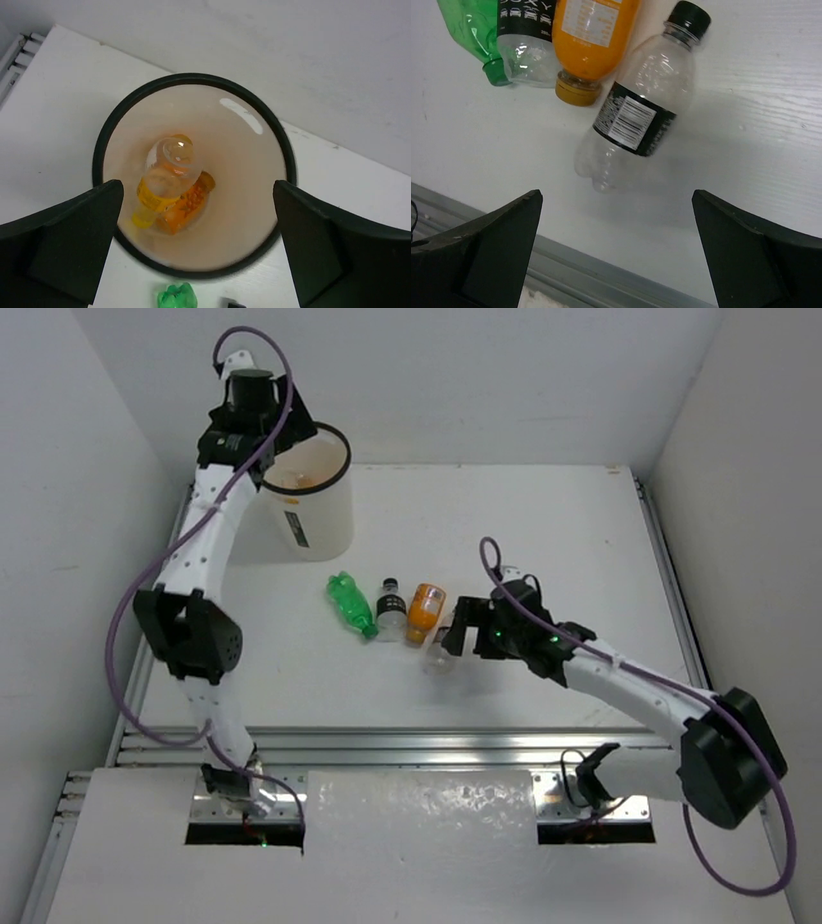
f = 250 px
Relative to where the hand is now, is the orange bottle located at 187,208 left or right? Relative to the end effector, the orange bottle located at 187,208 falls on the left.
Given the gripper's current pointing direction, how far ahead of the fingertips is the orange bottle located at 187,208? Looking down the gripper's axis, the fingertips are behind the orange bottle located at 187,208 by 0.058 m.
